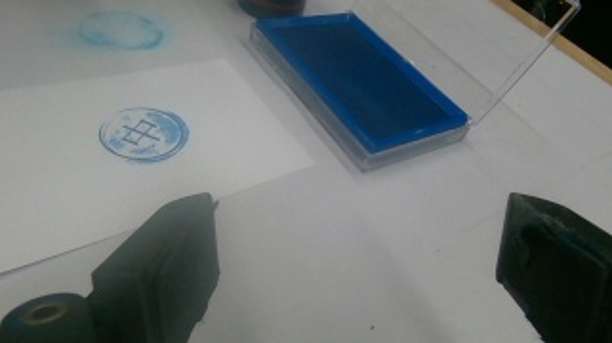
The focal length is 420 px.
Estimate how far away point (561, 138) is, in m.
0.305
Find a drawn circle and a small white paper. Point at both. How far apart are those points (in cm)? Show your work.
Drawn circle: pixel (145, 134), depth ≈ 20.8 cm
Small white paper: pixel (54, 193), depth ≈ 17.4 cm
Offset in the image plane ≈ 3.9 cm
Depth offset = 20.8 − 17.4 = 3.4 cm
Straight-line distance = √(offset in the image plane² + depth offset²) = √(3.9² + 3.4²) = 5.2 cm
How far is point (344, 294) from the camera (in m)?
0.176
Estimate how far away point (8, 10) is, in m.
0.245
